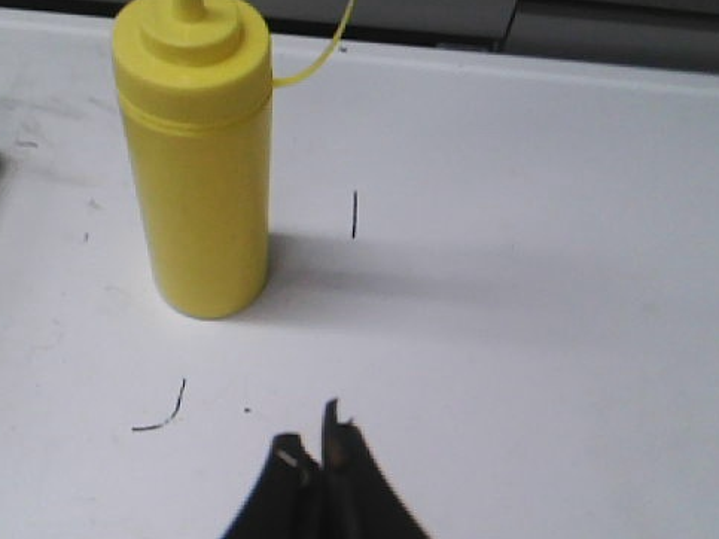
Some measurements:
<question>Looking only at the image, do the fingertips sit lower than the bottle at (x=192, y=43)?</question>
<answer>Yes</answer>
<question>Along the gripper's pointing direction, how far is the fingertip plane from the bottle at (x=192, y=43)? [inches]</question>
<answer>Approx. 7 inches</answer>
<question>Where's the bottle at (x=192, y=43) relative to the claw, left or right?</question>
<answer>Left</answer>
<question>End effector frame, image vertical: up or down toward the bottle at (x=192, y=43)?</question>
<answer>Up</answer>
